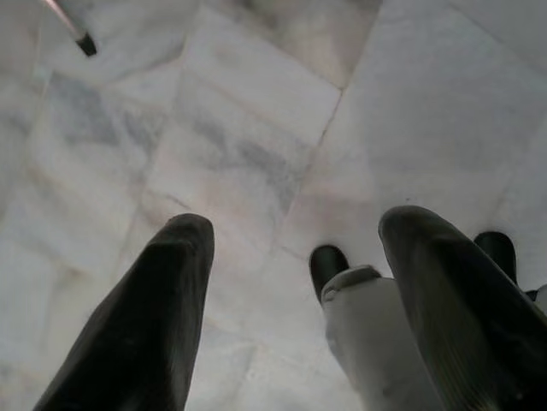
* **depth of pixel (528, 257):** 23.6 in
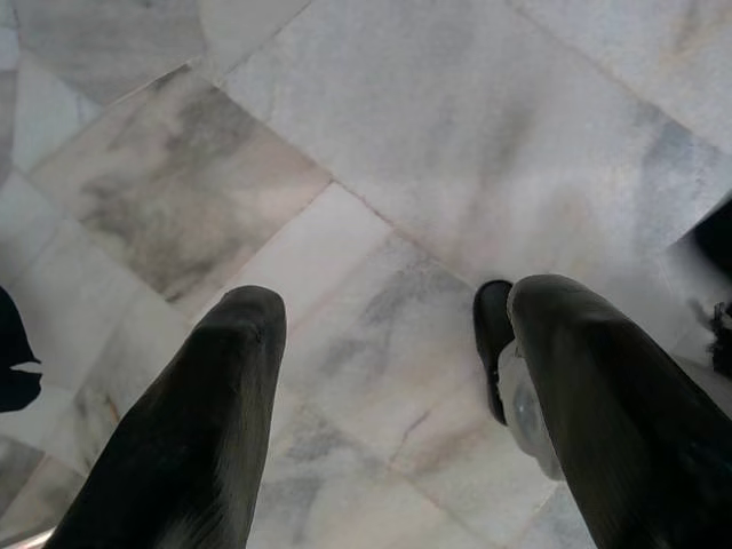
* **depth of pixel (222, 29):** 27.2 in
